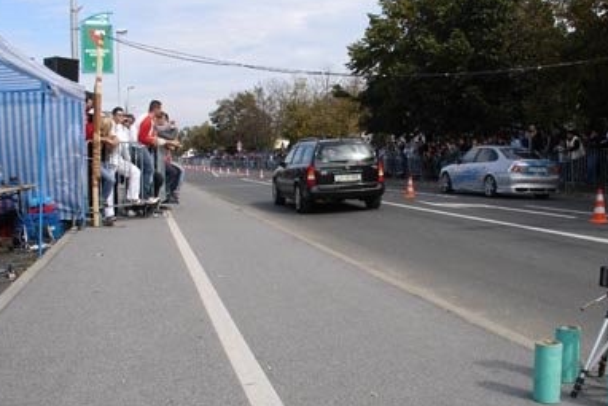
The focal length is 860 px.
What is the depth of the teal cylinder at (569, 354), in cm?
533.2
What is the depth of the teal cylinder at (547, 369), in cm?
493.8
